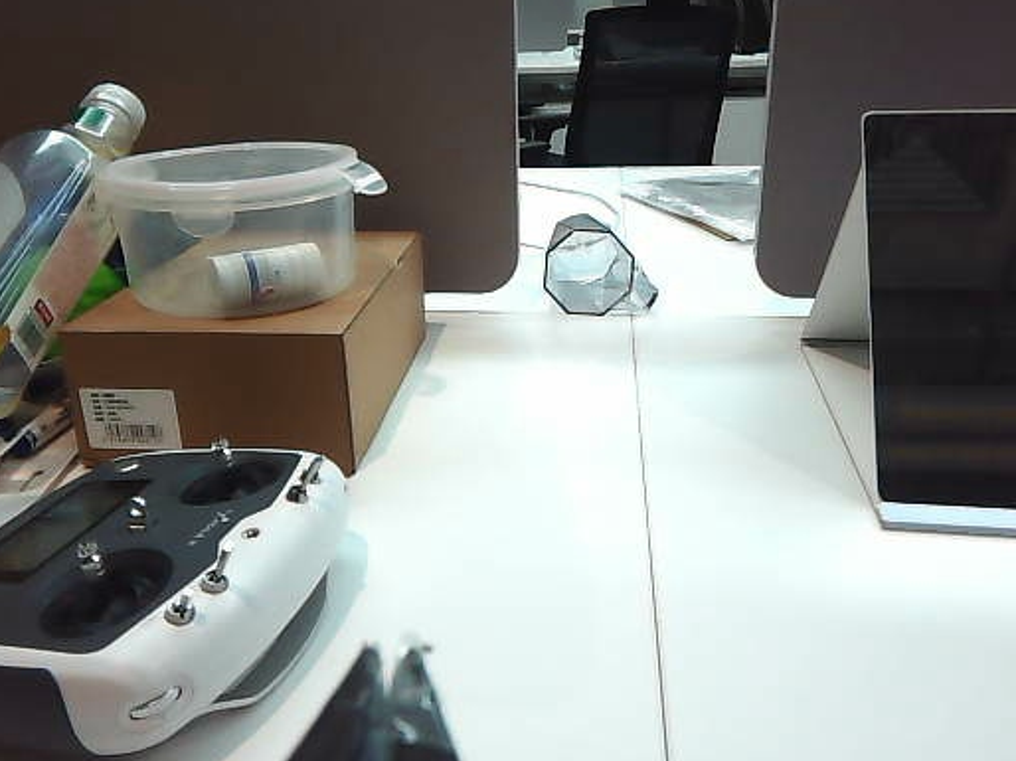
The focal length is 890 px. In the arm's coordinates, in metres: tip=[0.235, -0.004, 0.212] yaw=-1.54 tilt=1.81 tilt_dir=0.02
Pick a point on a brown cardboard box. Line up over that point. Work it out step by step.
Brown cardboard box: pixel (311, 376)
Spot straight below the gripper: below the picture
Error right in the picture ≈ -0.089 m
Error up in the picture ≈ 0.414 m
Picture right, in the arm's axes = (cos(yaw), sin(yaw)) = (cos(-1.54), sin(-1.54)) = (0.031, -1.000)
Picture up, in the arm's axes = (-sin(yaw), cos(yaw)) = (1.000, 0.031)
Move = error right × picture right + error up × picture up = -0.089 × (0.031, -1.000) + 0.414 × (1.000, 0.031) = (0.411, 0.102) m
Goal = tip + move = (0.235, -0.004) + (0.411, 0.102) = (0.646, 0.098) m
Distance to move = √(0.411² + 0.102²) = 0.423 m
Lined up before the move (within 0.02 m)? 0.423 ≥ 0.02, so no
